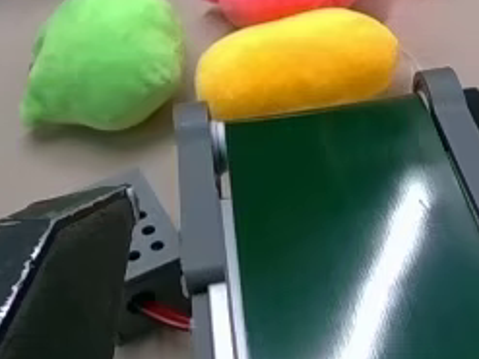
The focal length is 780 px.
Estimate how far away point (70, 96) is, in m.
0.37
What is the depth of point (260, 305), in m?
0.23
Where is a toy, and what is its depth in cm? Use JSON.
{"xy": [107, 51], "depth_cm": 37.3}
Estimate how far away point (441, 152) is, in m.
0.28
